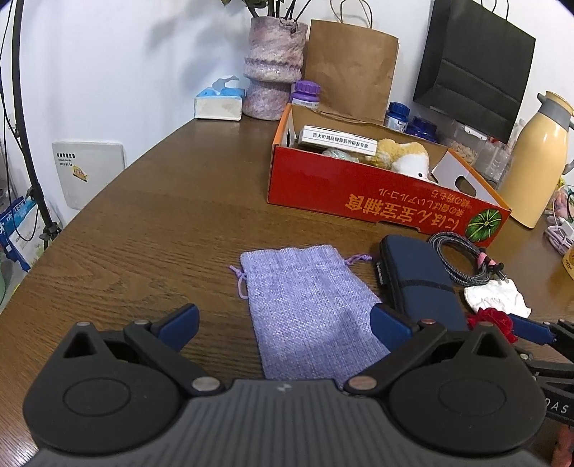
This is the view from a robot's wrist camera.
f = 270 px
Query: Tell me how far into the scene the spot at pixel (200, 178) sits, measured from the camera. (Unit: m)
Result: 0.324 meters
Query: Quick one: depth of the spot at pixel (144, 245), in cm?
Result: 22.3 centimeters
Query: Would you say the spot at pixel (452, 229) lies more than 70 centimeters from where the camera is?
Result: nope
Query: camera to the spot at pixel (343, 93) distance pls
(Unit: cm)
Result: 53.0 centimeters
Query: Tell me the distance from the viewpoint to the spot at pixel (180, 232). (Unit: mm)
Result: 243 millimeters
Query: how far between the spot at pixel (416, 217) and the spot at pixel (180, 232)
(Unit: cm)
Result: 26.0 centimeters
